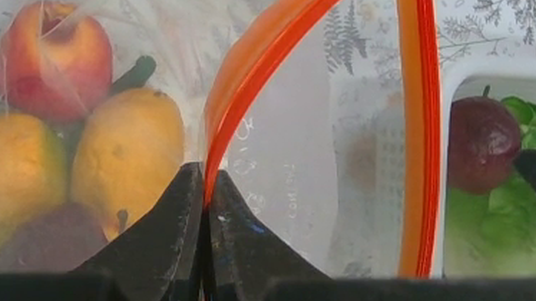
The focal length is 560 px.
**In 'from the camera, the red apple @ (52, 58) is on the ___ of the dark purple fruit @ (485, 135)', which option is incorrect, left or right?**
Right

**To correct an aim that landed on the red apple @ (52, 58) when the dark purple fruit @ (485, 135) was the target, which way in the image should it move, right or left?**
Right

